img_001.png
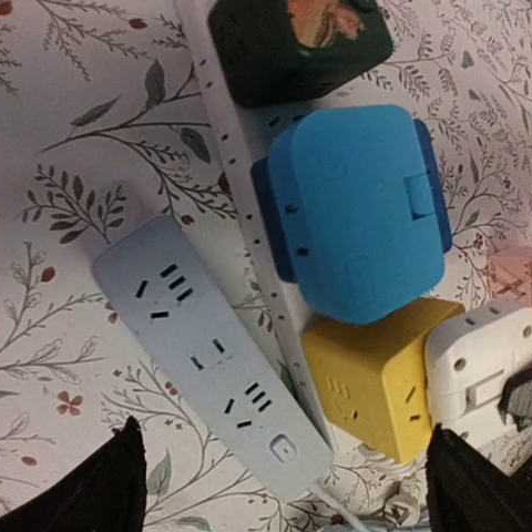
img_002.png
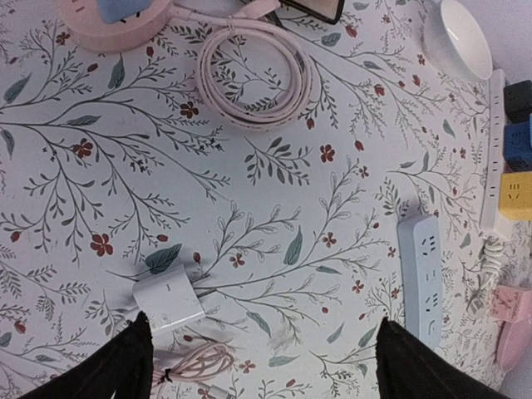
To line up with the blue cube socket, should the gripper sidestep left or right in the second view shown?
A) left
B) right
A
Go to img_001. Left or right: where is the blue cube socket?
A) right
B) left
A
